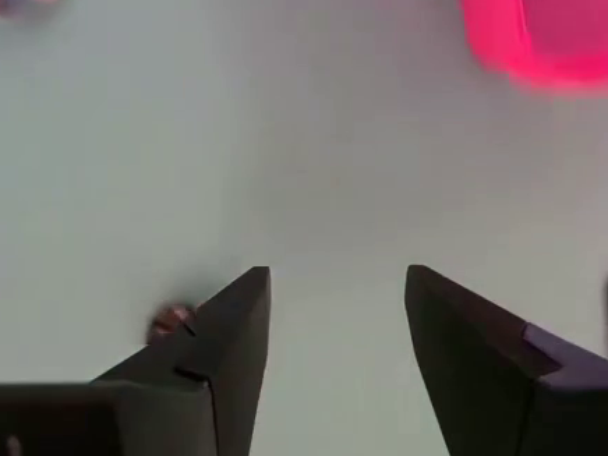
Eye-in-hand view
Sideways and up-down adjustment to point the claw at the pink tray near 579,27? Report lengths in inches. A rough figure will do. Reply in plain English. Move 4 inches to the right and 3 inches up.
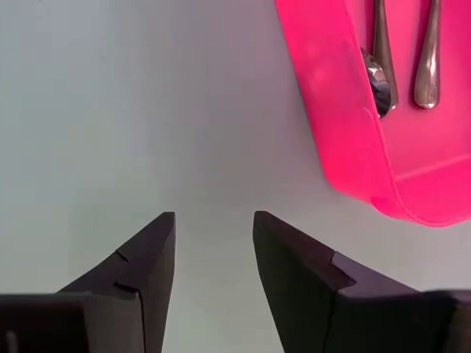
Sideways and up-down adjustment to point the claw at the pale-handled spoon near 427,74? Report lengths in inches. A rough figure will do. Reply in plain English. Move 5 inches to the right and 2 inches up.
